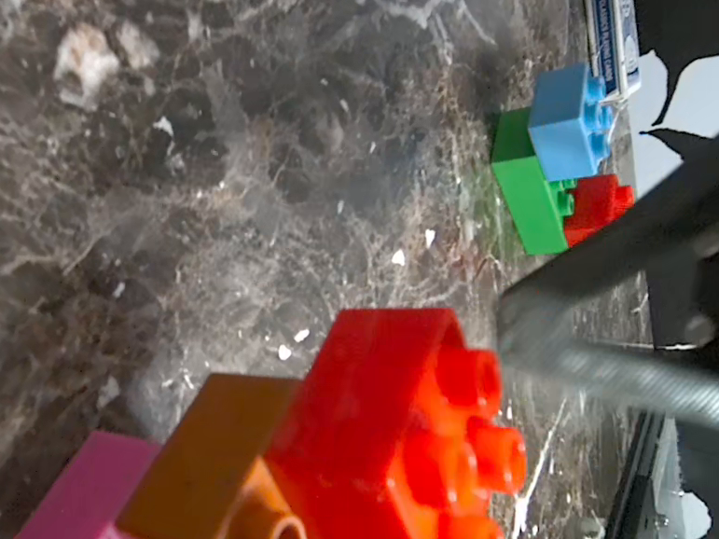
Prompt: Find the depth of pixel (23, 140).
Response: Somewhere near 3.9 in.

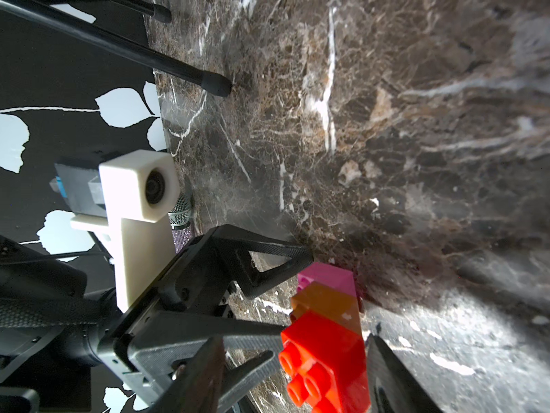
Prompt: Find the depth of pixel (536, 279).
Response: Somewhere near 3.0 in.

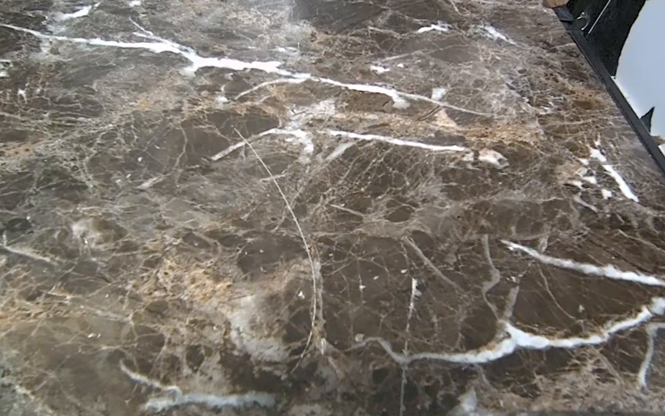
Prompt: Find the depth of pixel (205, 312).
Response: Somewhere near 6.8 in.

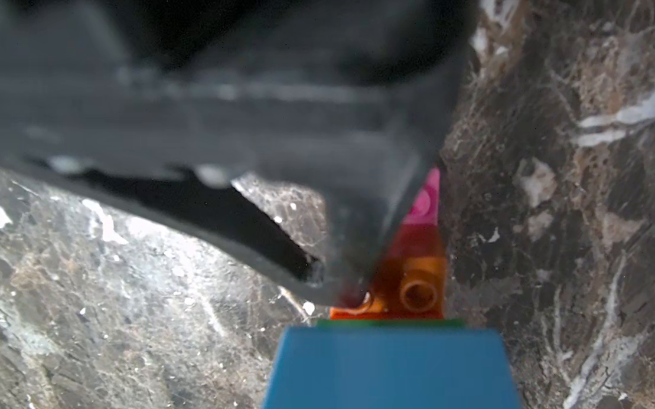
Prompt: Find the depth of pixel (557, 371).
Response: Somewhere near 6.1 in.

